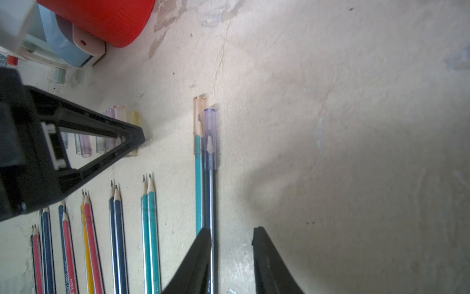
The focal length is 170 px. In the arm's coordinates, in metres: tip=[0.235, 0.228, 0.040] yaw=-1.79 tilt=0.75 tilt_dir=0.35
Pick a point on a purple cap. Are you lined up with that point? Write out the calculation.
Purple cap: at (209, 112)
Going straight down, the gripper lands at: (251, 225)
Error right in the image ≈ -0.036 m
Error up in the image ≈ 0.084 m
Image right, in the arm's axes = (cos(yaw), sin(yaw)) = (cos(-1.79), sin(-1.79)) = (-0.217, -0.976)
Image up, in the arm's axes = (-sin(yaw), cos(yaw)) = (0.976, -0.217)
Move = error right × image right + error up × image up = -0.036 × (-0.217, -0.976) + 0.084 × (0.976, -0.217) = (0.090, 0.017) m
New position = tip + move = (0.235, 0.228) + (0.090, 0.017) = (0.325, 0.245) m
Length of the move = √(0.090² + 0.017²) = 0.092 m
Lined up (within 0.02 m)? 0.092 ≥ 0.02, so no
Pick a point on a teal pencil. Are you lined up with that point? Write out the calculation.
Teal pencil: at (150, 190)
Going straight down, the gripper lands at: (251, 225)
Error right in the image ≈ -0.103 m
Error up in the image ≈ 0.019 m
Image right, in the arm's axes = (cos(yaw), sin(yaw)) = (cos(-1.79), sin(-1.79)) = (-0.217, -0.976)
Image up, in the arm's axes = (-sin(yaw), cos(yaw)) = (0.976, -0.217)
Move = error right × image right + error up × image up = -0.103 × (-0.217, -0.976) + 0.019 × (0.976, -0.217) = (0.041, 0.096) m
New position = tip + move = (0.235, 0.228) + (0.041, 0.096) = (0.276, 0.324) m
Length of the move = √(0.041² + 0.096²) = 0.104 m
Lined up (within 0.02 m)? 0.104 ≥ 0.02, so no
